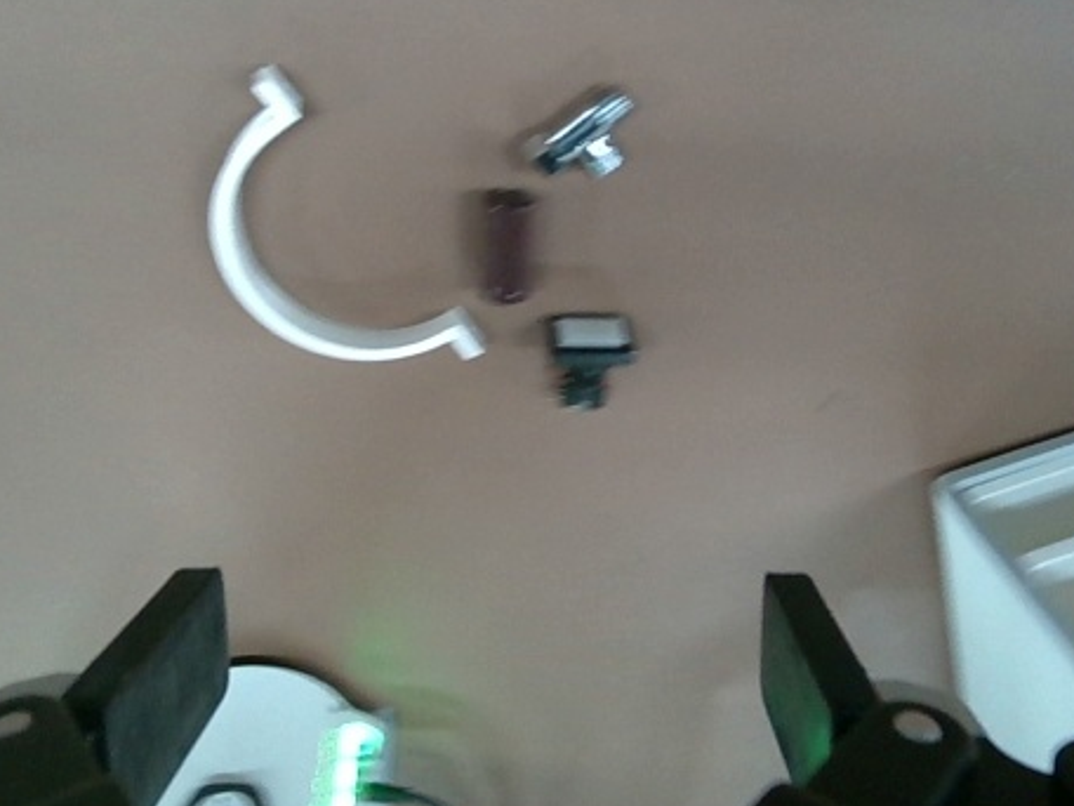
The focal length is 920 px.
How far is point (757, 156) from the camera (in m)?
0.528
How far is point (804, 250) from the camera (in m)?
0.560
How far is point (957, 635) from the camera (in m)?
0.708
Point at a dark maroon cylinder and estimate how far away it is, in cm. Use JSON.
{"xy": [509, 208], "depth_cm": 50.1}
